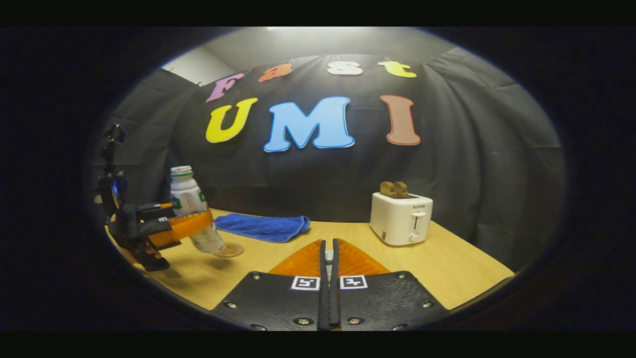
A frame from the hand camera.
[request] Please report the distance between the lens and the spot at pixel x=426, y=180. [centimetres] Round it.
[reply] 50 cm
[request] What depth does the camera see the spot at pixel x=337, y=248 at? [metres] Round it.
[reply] 0.11 m
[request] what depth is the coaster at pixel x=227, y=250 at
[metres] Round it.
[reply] 0.34 m
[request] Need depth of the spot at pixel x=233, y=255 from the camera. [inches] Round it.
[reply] 12 in
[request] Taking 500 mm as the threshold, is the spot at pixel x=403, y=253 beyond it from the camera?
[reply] no
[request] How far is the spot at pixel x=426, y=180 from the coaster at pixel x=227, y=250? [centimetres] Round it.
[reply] 77 cm
